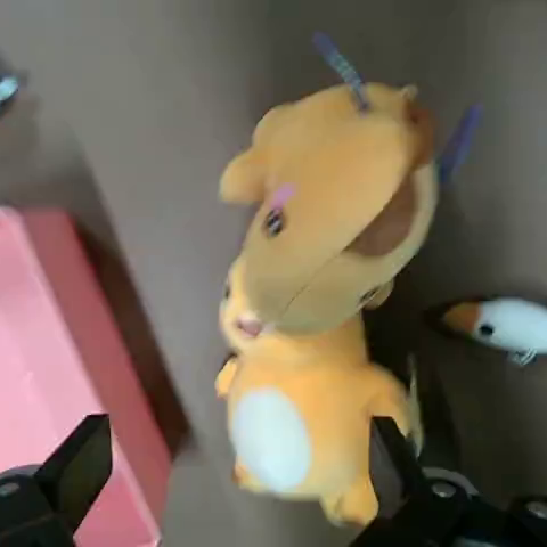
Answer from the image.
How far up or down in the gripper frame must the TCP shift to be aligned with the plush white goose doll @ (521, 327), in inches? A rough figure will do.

Shift 1 inch down.

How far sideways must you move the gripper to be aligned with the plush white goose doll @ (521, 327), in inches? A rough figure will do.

Maybe 9 inches to the right.

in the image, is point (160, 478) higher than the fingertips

No.

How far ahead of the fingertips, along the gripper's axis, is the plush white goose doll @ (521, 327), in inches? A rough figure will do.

Around 10 inches to go.

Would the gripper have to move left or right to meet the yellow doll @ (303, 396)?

Hmm, right.

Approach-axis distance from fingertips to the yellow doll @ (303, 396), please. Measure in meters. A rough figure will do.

0.18 meters from the fingertips.

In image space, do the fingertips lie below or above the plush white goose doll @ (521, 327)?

The fingertips appear below the plush white goose doll @ (521, 327) in the picture.

